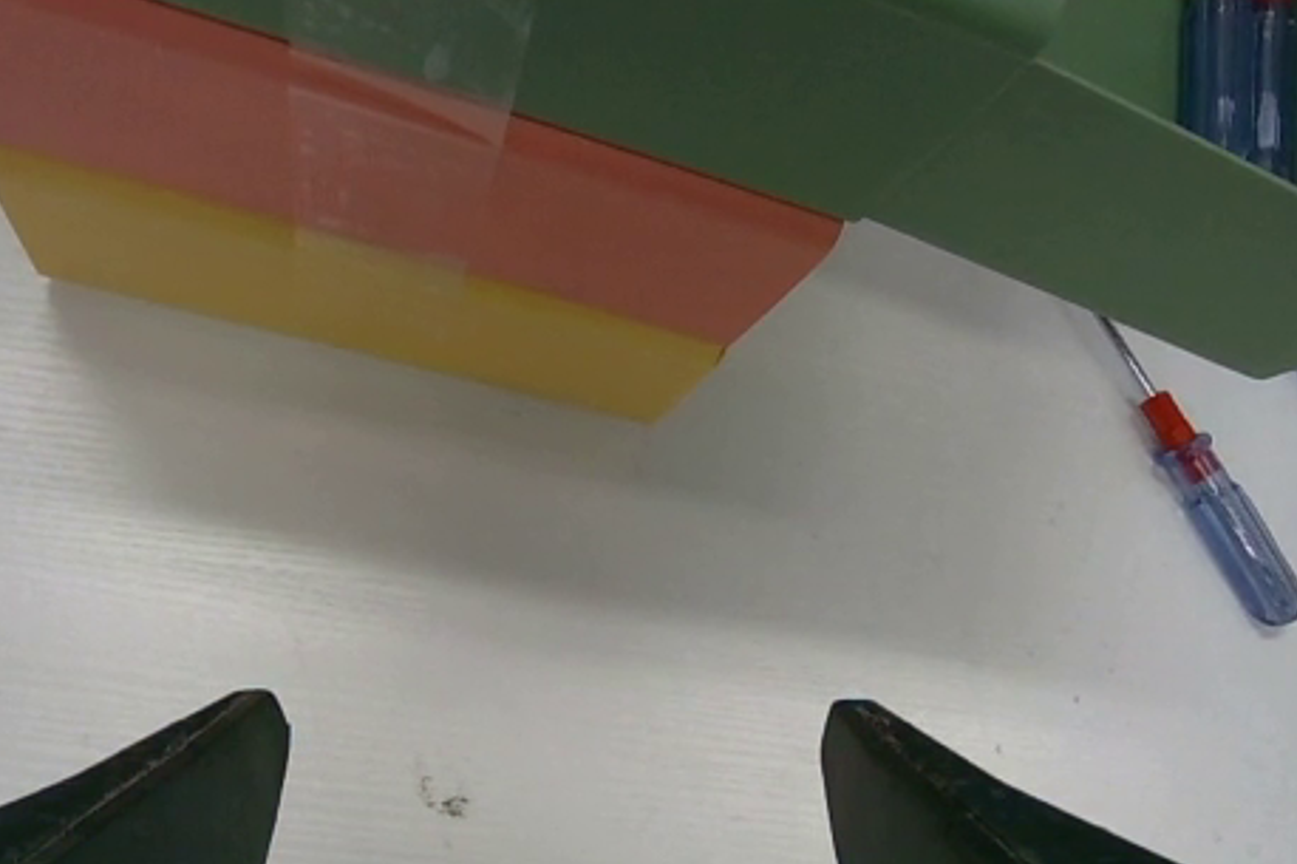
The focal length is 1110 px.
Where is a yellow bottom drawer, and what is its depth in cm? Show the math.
Pixel: (106, 233)
Edges: (3, 205), (690, 389)
Size in the image = √((690 - 3)² + (389 - 205)²) = 711 px
Physical size ≈ 19.1 cm
Depth = focal length × physical size / size in the image = 1110 × 19.1 / 711 = 29.8 cm
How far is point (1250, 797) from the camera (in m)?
0.417
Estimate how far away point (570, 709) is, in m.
0.351
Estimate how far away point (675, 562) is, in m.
0.370
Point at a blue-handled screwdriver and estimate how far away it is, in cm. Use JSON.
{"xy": [1244, 548], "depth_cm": 42.4}
